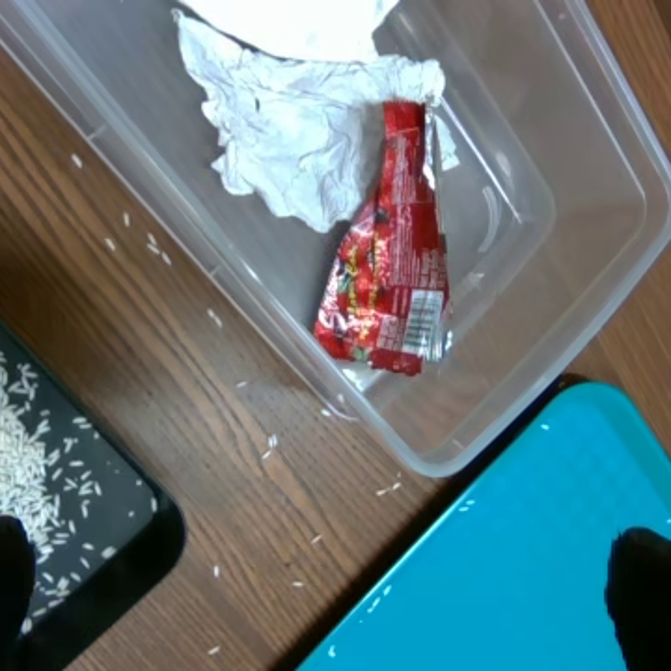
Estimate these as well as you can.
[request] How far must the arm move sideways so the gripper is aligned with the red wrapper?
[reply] Roughly 0.033 meters right for the red wrapper.
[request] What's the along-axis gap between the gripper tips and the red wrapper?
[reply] 0.220 meters ahead.
